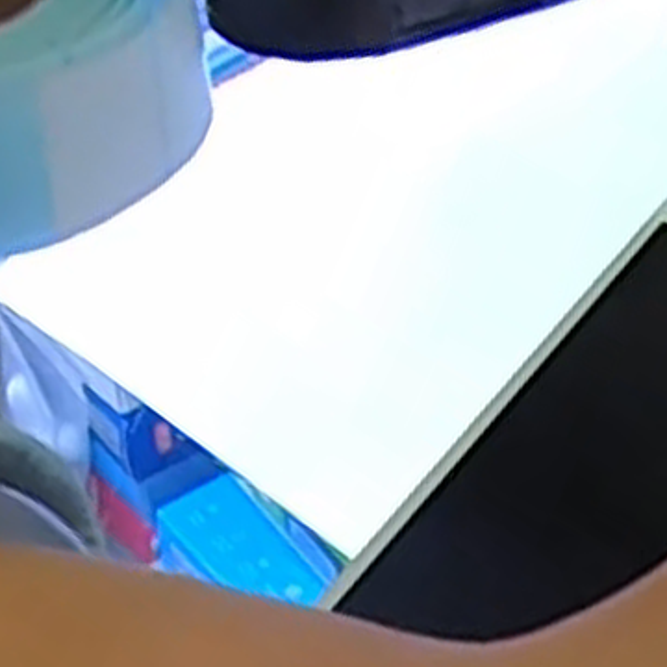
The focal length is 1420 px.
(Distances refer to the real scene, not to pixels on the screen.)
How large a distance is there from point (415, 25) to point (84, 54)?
0.331 feet

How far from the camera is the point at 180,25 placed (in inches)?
12.48

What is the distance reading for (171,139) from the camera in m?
0.32

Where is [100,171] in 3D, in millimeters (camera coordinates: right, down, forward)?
(-50, -34, 304)

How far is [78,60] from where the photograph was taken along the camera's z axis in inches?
11.43

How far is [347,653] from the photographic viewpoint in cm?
12.2

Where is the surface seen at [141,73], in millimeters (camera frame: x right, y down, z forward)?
(-41, -55, 304)

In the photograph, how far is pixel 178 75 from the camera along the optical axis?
1.035ft

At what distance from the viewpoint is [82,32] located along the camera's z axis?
11.73 inches

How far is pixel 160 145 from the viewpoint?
0.32m

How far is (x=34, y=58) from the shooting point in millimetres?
285

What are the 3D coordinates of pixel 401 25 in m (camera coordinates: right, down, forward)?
(0.016, -0.075, 0.358)

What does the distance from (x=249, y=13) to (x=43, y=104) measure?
0.310ft

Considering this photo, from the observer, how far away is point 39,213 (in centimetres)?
29.9
